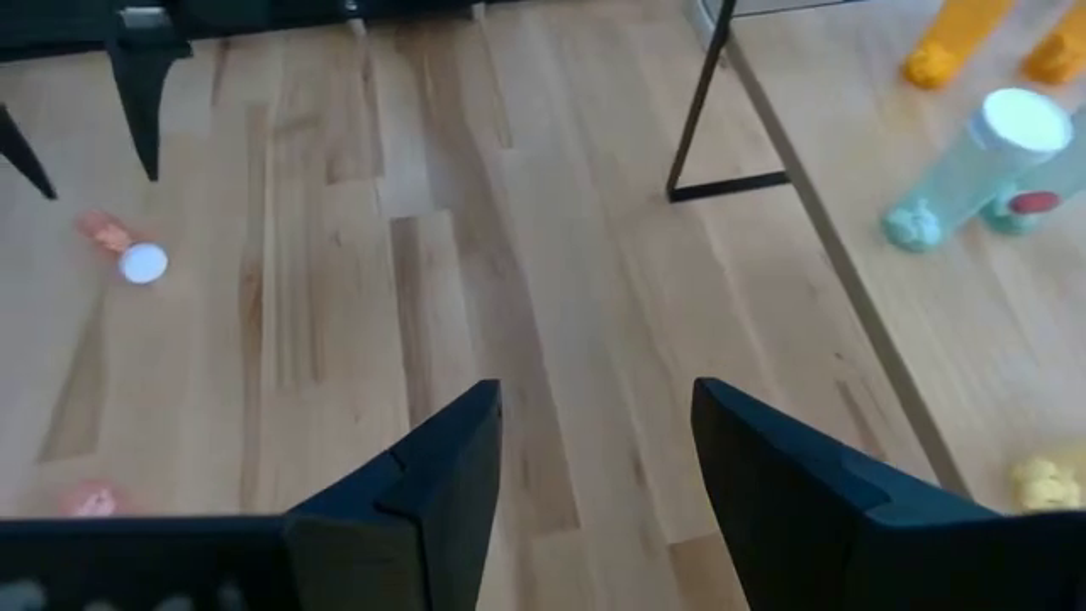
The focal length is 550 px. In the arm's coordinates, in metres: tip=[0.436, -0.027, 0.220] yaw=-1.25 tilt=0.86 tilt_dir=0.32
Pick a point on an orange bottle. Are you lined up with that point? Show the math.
Orange bottle: at (934, 73)
Where the gripper would land if it went straight down: (571, 532)
Gap right in the image ≈ 0.167 m
Gap up in the image ≈ 0.182 m
Image right, in the arm's axes = (cos(yaw), sin(yaw)) = (cos(-1.25), sin(-1.25)) = (0.315, -0.949)
Image up, in the arm's axes = (-sin(yaw), cos(yaw)) = (0.949, 0.315)
Move = gap right · image right + gap up · image up = 0.167 · (0.315, -0.949) + 0.182 · (0.949, 0.315) = (0.225, -0.101) m
New position = tip + move = (0.436, -0.027) + (0.225, -0.101) = (0.661, -0.128) m
Distance to move = √(0.225² + (-0.101)²) = 0.247 m
Lined up (within 0.02 m)? 0.247 ≥ 0.02, so no
